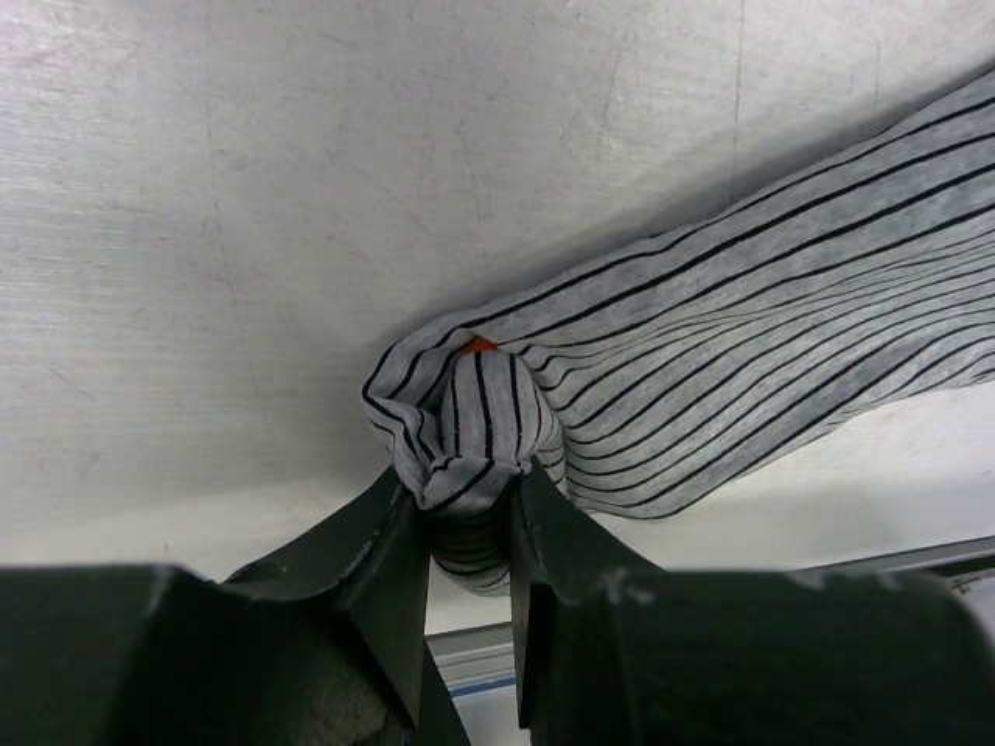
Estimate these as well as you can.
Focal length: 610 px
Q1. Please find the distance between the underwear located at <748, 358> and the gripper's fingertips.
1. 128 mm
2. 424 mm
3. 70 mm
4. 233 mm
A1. 3.

